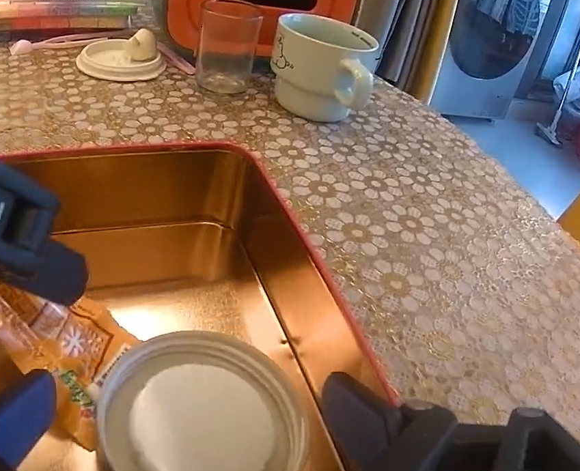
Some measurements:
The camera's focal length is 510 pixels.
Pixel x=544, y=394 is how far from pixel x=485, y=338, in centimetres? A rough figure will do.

It's about 5 centimetres.

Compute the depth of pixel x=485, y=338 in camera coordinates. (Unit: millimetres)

I'd estimate 286 millimetres.

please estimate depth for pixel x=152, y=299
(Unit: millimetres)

The camera is 244 millimetres from pixel x=152, y=299.

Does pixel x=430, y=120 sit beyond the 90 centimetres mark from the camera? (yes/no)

No.

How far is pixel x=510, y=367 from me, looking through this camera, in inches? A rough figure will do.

Close to 11 inches.

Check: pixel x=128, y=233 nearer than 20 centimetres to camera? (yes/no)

No.

